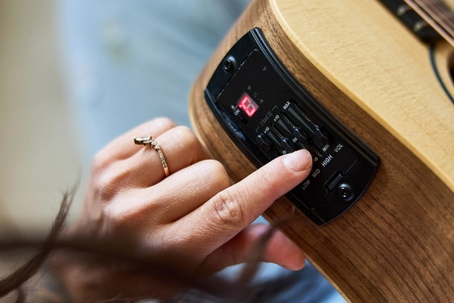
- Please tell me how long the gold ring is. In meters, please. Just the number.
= 0.022
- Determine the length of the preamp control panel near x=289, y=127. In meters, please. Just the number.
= 0.085
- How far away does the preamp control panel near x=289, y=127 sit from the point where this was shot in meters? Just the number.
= 0.288
